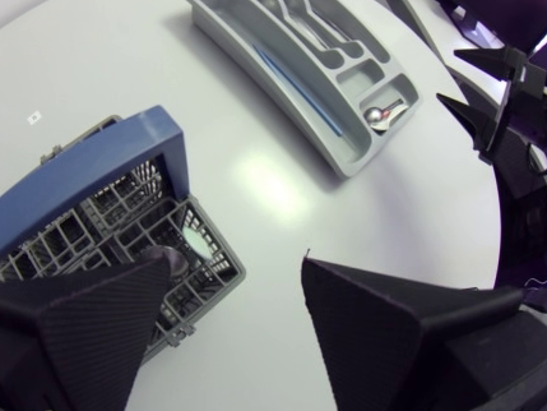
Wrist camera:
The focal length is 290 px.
**Looking at this photo, is pixel 384,266 or the blue handle at pixel 63,198 farther from where the picture was taken? Answer in a sentence.**
Of pixel 384,266 and the blue handle at pixel 63,198, the camera is farther from pixel 384,266.

**how about pixel 278,147, is it farther than 20 cm from the camera
True or false?**
true

**Could you estimate how far pixel 330,183 is from the camera? Answer in a sentence.**
Looking through the camera, pixel 330,183 is about 36.9 cm away.

**Is the distance from the camera to pixel 408,263 greater than the distance to pixel 466,46? True or false?**
false

**Compare the depth of pixel 316,374 and pixel 102,124. Which is farther? Answer in a sentence.**
Of pixel 316,374 and pixel 102,124, the one sitting further away is pixel 316,374.

